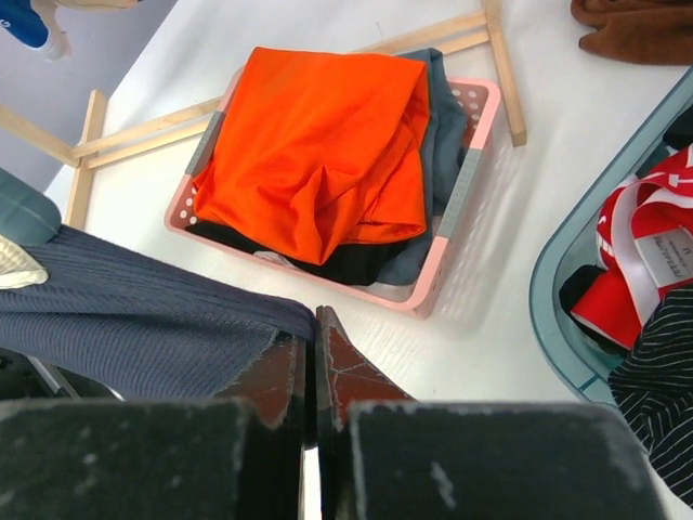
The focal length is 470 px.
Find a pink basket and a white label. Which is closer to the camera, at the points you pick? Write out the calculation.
Pink basket: pixel (410, 300), depth ≈ 35.6 cm
White label: pixel (672, 254), depth ≈ 28.1 cm
Compare the depths: 28.1 < 35.6
Answer: white label
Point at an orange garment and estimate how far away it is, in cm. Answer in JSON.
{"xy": [309, 181], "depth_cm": 41.4}
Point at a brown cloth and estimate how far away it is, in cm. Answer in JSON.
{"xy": [653, 31], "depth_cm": 40.4}
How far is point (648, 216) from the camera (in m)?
0.288
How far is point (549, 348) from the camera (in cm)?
30.6
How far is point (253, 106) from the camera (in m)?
0.486
